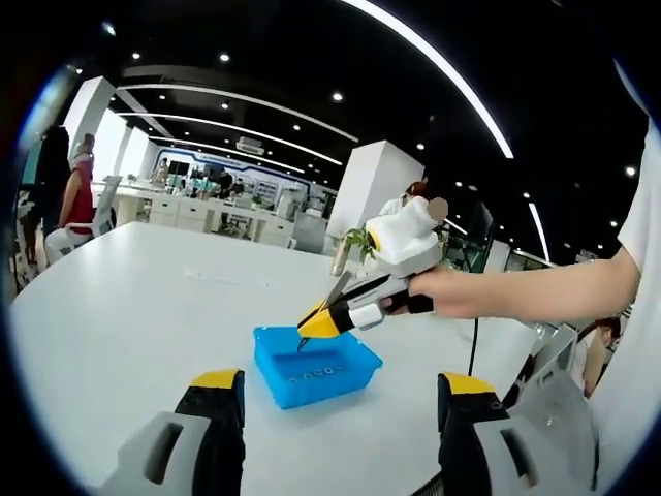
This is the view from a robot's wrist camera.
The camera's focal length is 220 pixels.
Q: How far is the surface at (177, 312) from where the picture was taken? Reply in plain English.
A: Roughly 0.31 metres.
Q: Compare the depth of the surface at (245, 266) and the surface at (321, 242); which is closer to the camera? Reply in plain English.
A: The surface at (245, 266) is the nearer one.
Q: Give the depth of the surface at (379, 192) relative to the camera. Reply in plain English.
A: I'd estimate 3.02 metres.
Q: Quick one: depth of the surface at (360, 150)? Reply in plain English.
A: The camera is 3.28 metres from the surface at (360, 150).
